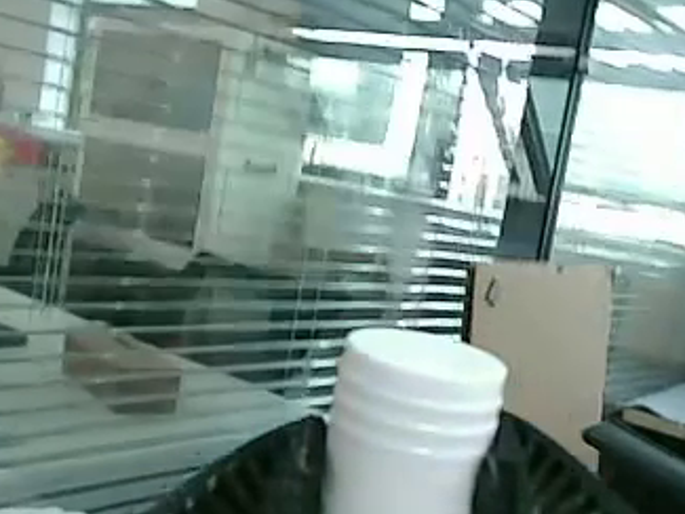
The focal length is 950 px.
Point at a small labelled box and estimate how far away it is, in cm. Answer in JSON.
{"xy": [123, 371], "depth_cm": 85.0}
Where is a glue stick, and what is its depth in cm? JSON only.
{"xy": [418, 397], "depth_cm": 12.2}
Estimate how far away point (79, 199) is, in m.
0.781
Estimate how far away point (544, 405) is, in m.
1.256
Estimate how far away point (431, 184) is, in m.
1.107
